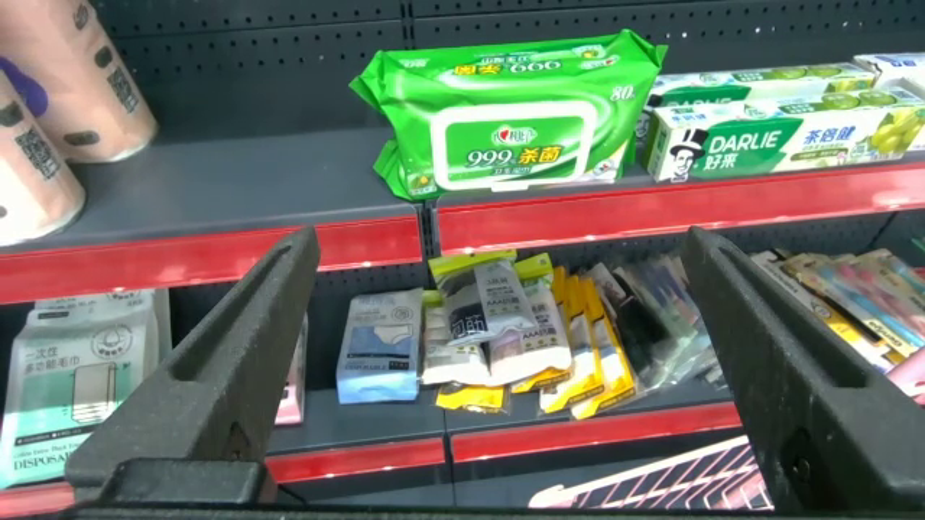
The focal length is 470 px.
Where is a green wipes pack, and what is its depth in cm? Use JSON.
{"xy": [512, 114], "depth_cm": 32.2}
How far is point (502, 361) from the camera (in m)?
0.728
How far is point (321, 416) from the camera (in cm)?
70.4
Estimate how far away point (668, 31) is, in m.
0.603
